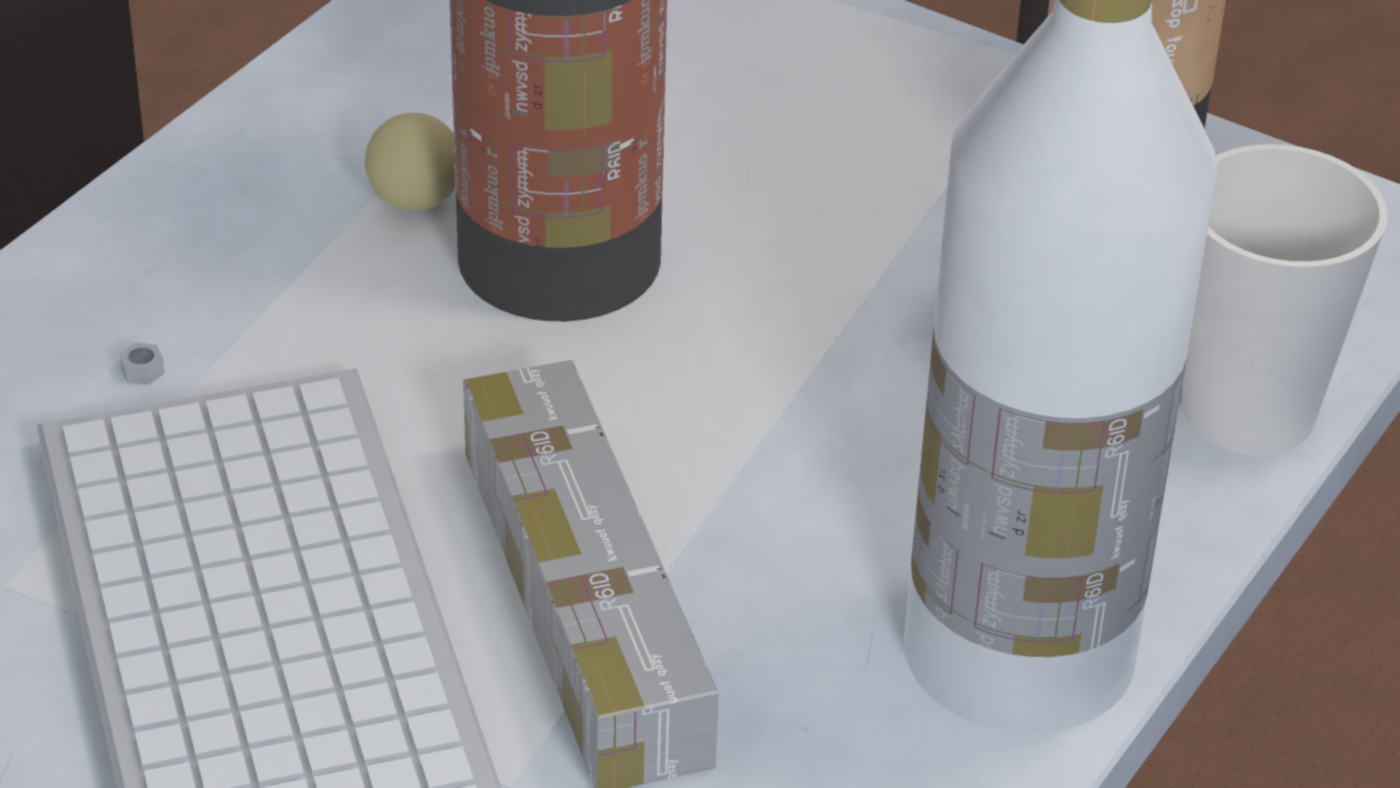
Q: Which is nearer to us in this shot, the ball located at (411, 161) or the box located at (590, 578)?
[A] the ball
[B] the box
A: B
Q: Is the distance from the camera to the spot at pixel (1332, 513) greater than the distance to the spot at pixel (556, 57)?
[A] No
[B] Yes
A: B
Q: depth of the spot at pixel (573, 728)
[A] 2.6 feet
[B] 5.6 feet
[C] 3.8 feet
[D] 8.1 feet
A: C
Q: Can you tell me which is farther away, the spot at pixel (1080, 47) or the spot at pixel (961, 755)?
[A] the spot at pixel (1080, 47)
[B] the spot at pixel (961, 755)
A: B
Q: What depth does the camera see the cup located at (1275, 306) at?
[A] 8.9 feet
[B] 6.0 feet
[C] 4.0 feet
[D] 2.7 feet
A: C
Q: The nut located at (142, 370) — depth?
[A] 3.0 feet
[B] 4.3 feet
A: B
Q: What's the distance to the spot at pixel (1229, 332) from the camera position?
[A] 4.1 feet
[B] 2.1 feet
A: A
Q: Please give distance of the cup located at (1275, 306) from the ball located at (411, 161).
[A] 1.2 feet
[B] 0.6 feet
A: A
